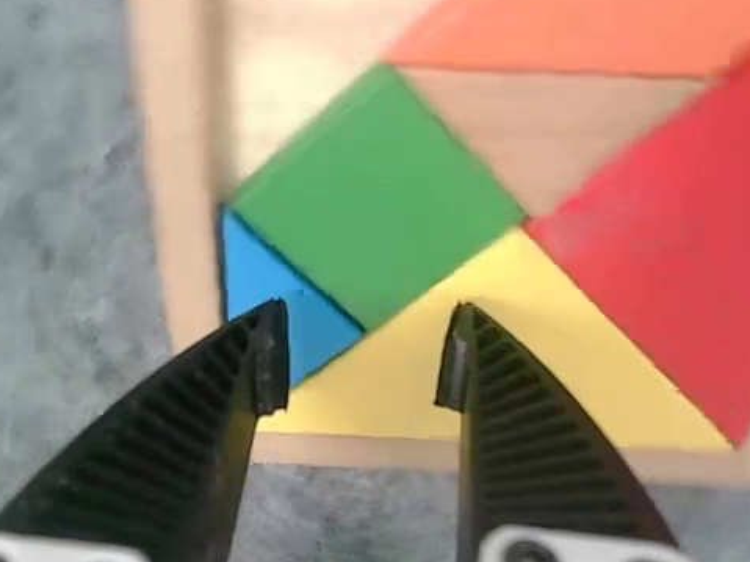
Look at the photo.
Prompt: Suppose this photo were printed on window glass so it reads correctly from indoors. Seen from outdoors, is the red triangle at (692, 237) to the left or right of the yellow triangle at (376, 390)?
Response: left

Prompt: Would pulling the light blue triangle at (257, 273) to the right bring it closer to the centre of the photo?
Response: yes

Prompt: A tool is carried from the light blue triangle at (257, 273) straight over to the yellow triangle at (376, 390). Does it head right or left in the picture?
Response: right

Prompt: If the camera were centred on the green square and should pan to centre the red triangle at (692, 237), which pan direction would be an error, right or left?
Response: left

